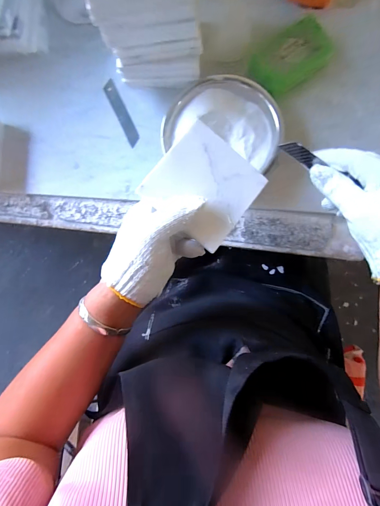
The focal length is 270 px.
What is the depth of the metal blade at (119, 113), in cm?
40.2
